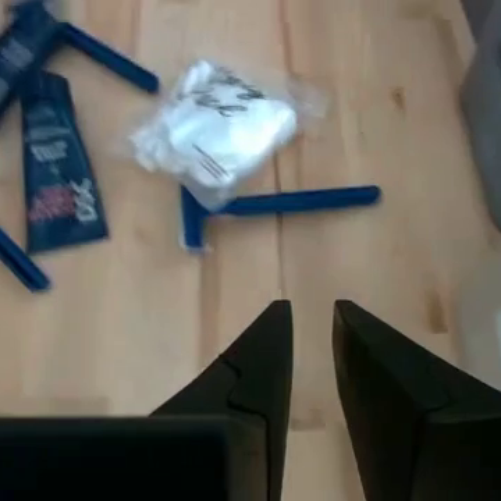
Q: Left or right of the claw is the small dark tube at [56, 183]?
A: left
Q: Along the line the hand is pointing, how far ahead of the fingertips does the small dark tube at [56, 183] lie? Measure in metres. Number only.
A: 0.155
